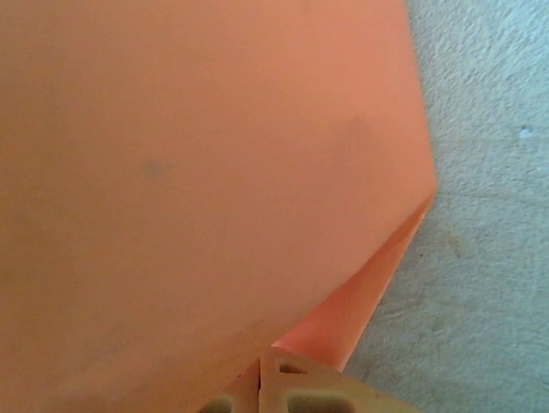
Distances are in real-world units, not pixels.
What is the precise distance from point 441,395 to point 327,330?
0.94 inches

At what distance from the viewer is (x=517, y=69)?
6.3 centimetres

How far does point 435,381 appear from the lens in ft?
0.26

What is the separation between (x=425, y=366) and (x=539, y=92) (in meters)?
0.05

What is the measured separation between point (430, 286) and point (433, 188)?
0.02 m

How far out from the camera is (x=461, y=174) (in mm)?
70

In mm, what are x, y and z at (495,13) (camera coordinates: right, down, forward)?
(33, -29, 64)

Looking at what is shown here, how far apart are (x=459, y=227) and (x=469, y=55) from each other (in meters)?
0.03

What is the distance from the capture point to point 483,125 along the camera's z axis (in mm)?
67

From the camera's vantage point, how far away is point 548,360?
66 millimetres

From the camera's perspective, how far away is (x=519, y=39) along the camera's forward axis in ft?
0.21

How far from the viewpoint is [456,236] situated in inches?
2.84

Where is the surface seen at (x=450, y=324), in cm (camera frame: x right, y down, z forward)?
(3.1, 2.1, 7.5)

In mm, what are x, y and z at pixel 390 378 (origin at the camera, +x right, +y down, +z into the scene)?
(23, 34, 84)

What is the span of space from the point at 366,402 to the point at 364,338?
0.02m

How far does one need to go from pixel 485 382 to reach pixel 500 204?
0.03m

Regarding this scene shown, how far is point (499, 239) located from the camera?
68 millimetres

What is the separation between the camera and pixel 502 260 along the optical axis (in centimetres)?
6.8
